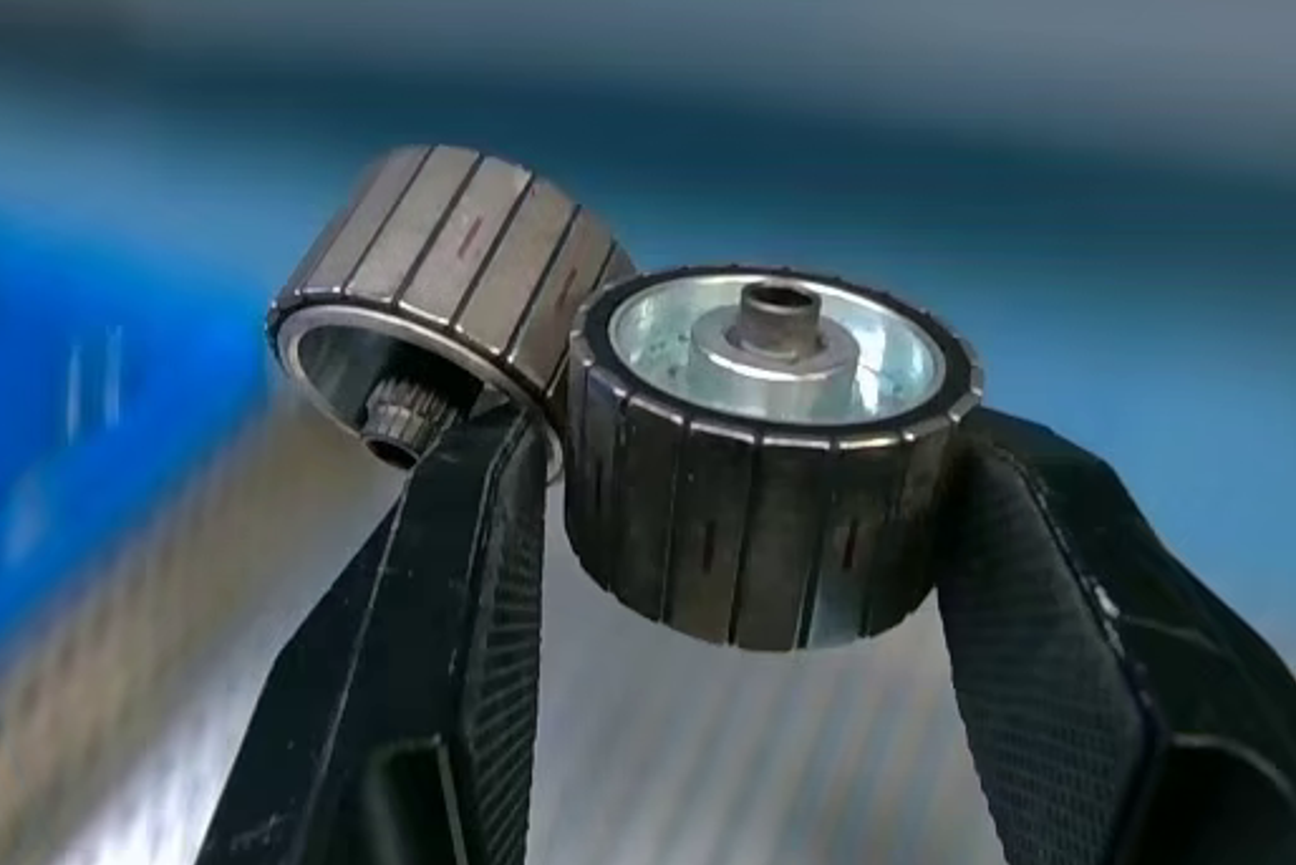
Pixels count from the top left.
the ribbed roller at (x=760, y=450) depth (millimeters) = 77
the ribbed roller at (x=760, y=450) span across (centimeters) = 3.2
